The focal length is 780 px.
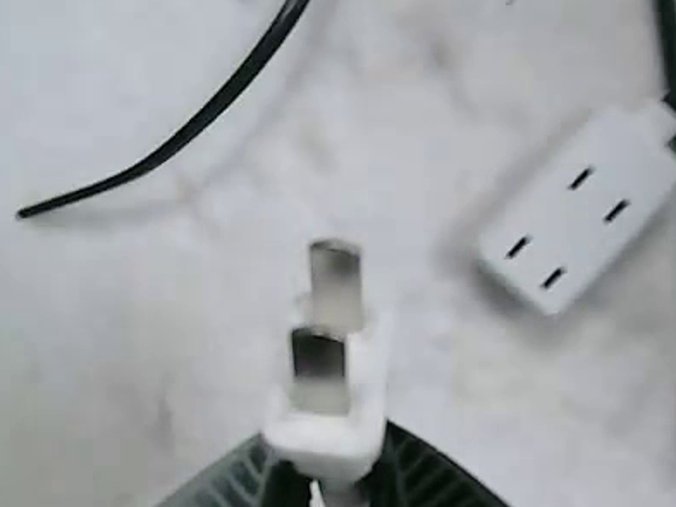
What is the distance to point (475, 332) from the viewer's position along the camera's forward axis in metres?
0.21

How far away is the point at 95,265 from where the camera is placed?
0.22 meters

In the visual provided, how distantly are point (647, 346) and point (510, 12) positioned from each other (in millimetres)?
93

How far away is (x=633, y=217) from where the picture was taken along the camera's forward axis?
186 mm

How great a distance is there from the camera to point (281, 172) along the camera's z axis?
20.4 cm

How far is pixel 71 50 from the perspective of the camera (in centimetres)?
20.1

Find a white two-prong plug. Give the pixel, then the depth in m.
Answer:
[327, 387], 0.118 m

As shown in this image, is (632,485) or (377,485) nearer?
(377,485)

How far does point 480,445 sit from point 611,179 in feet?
0.27

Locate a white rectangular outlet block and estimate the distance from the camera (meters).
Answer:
(582,207), 0.186 meters

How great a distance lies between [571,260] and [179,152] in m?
0.10

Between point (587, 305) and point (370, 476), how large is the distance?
10.3cm

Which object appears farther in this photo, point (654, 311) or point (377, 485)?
point (654, 311)

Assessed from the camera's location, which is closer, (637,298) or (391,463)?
(391,463)

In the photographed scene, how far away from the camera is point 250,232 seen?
21.0cm

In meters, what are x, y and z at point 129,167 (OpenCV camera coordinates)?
(-0.053, -0.022, 0.202)

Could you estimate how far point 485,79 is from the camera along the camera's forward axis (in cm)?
19.2

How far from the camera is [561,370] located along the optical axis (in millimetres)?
209

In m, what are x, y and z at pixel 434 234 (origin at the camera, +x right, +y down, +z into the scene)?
(0.025, -0.005, 0.204)
